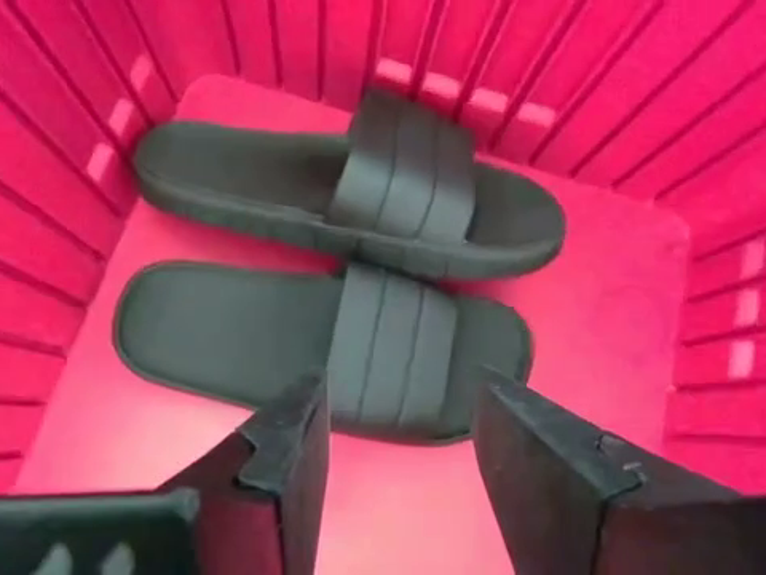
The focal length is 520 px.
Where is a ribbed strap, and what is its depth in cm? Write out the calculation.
Pixel: (388, 364)
Opposite edges: (376, 427), (406, 278)
Span in pixels = √((406 - 376)² + (427 - 278)²) = 152 px
Real span ≈ 8.6 cm
Distance = focal length · real span / span in pixels = 520 · 8.6 / 152 = 29.4 cm
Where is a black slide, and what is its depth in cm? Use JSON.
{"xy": [382, 197], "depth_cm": 28.9}
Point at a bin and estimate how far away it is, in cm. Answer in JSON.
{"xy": [664, 106], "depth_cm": 29.0}
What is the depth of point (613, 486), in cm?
6.0
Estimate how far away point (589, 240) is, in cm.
37.7
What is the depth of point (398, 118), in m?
0.315
